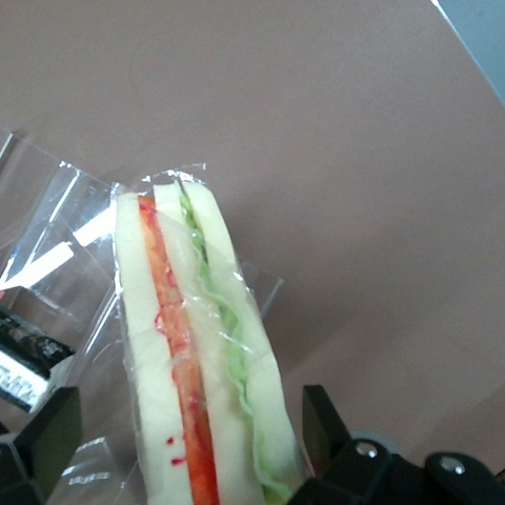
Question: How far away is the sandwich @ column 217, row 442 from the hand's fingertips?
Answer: 1.2 in.

